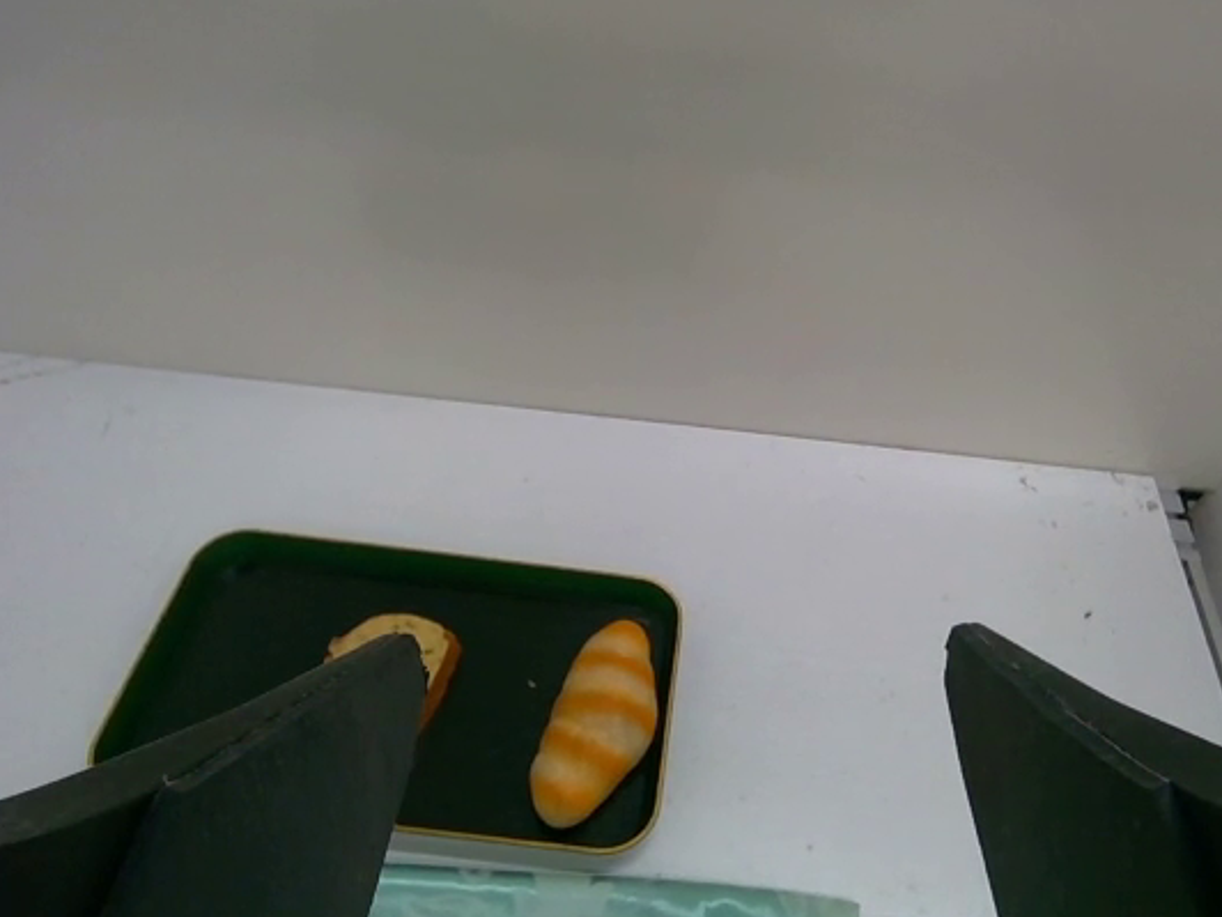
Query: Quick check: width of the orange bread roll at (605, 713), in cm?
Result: 5.6cm
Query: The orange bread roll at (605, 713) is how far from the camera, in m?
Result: 0.511m
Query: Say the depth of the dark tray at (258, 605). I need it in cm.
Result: 57.6cm
